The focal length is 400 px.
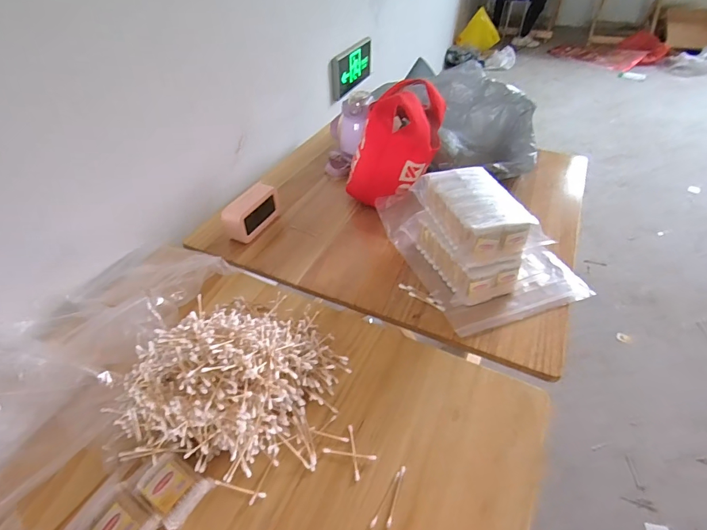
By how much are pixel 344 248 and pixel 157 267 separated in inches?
14.55

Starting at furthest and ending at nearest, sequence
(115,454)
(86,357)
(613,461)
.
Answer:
(613,461)
(86,357)
(115,454)

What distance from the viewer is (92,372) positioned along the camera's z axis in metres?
0.583

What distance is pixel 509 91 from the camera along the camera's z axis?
1.008 metres

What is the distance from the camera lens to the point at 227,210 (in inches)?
32.35

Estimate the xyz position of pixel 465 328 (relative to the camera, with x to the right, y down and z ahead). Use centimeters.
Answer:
(19.2, 10.9, 68.8)

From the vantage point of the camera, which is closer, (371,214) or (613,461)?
(371,214)

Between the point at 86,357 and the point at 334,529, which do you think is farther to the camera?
the point at 86,357

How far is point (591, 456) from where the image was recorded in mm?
1048

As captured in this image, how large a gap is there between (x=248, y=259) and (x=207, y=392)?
384 mm

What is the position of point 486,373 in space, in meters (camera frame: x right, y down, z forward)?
(0.204, 0.167, 0.617)

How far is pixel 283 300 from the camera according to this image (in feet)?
2.380

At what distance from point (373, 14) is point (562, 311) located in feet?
5.065

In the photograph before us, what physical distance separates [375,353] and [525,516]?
0.945ft

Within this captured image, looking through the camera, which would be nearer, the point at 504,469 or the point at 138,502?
the point at 138,502

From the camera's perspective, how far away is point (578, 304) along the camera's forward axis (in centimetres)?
148.7

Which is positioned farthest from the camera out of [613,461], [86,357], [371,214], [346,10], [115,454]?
[346,10]

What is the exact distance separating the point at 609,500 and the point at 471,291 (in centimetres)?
73.0

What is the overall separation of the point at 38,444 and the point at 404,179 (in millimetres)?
774

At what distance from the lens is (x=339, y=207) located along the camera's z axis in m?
0.966

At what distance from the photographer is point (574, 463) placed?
1.042m

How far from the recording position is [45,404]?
560mm

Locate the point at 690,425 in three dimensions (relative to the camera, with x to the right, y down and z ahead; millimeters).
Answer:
(944, 449, 1129)
